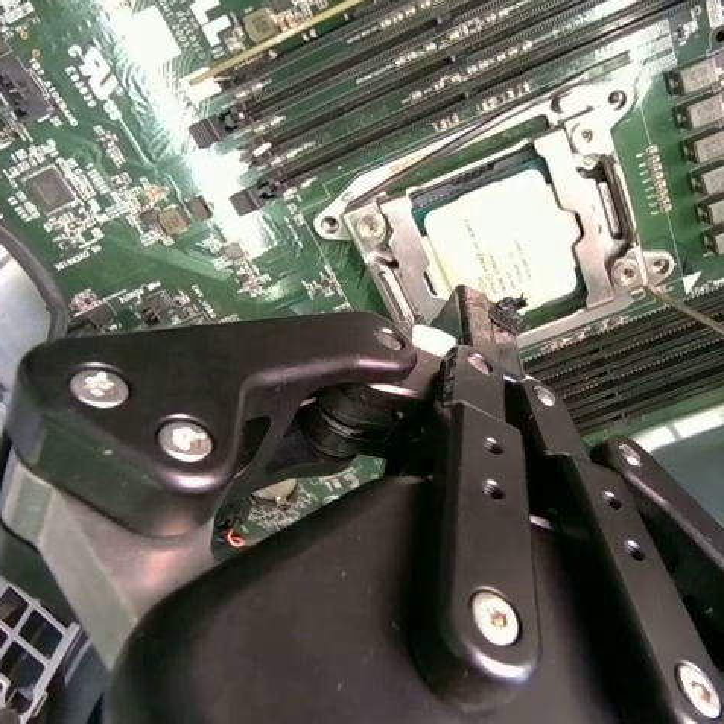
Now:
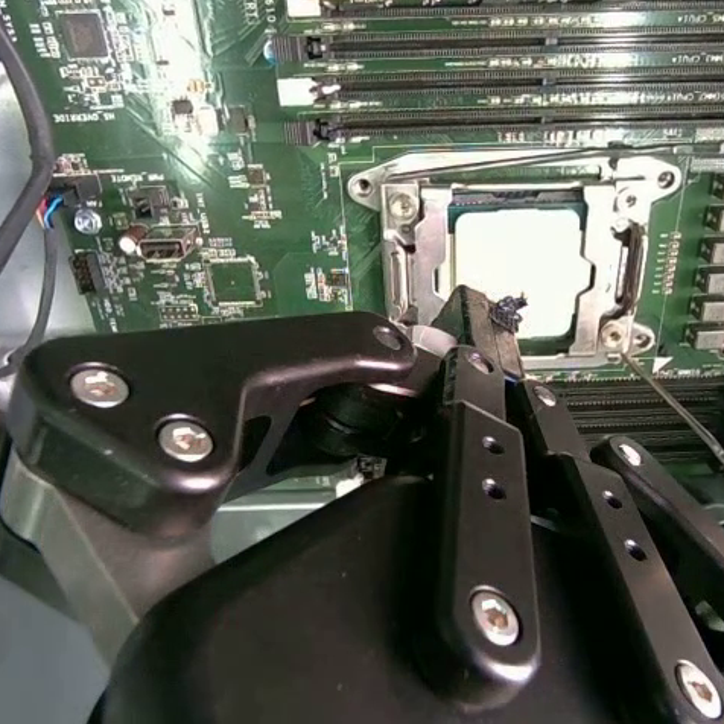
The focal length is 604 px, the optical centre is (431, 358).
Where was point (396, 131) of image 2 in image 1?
[336, 162]
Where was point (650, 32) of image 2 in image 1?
out of view
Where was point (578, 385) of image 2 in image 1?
[613, 333]
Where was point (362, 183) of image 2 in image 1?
[328, 220]
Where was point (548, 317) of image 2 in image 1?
[553, 279]
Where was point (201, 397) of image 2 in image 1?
on the gripper
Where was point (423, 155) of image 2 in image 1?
[371, 173]
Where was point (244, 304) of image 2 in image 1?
hidden
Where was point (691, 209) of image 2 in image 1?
[657, 117]
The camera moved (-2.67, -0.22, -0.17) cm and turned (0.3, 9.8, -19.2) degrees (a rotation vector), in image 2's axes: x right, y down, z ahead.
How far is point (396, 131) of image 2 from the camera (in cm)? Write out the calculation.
Match in image 1: (336, 162)
Lens distortion: small
Without the rotation = (336, 162) rotated by (-0.3, -9.8, 19.2) degrees = (301, 121)
Shift in x = 301 − 396 = -95 px
Pixels from centre = 301 − 431 = -130 px
Depth = (focal length × move right − pixels from centre × move ahead) / shift = (604 × (-2.67) − (-130) × (-0.17)) / (-95) = (-1612.68 − 22.1) / (-95) = -1634.78 / (-95) = 17.2 cm
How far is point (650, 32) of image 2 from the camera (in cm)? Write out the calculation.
Match in image 1: out of view, so can't triangulate
Depth by eye ≈ 16.6 cm
